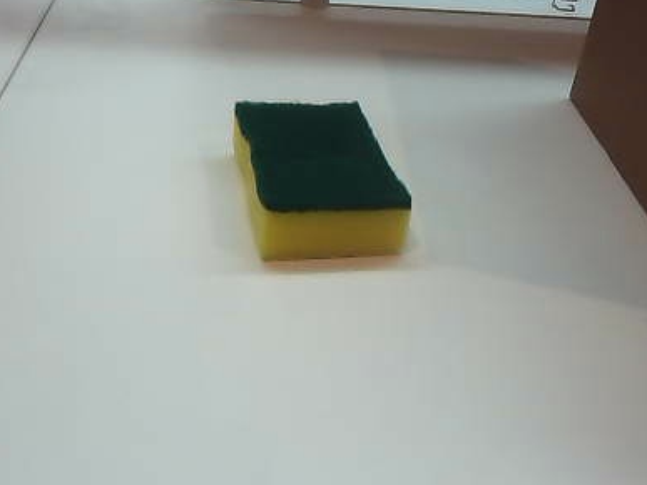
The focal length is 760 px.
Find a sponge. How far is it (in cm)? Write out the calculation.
Position in the image: (328, 198)
Edges: (244, 180), (400, 180)
Span in the image = 400 − 244 = 156 px
Actual span ≈ 7.4 cm
Depth = focal length × actual span ÷ span in the image = 760 × 7.4 ÷ 156 = 36.1 cm
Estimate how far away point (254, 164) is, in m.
0.360
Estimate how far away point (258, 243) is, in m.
0.350
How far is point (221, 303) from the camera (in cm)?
32.1
